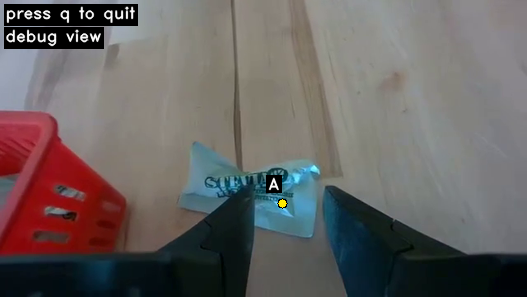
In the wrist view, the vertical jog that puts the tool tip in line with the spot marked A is 0.3 cm down.
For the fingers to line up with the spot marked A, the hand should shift 0.3 cm left.
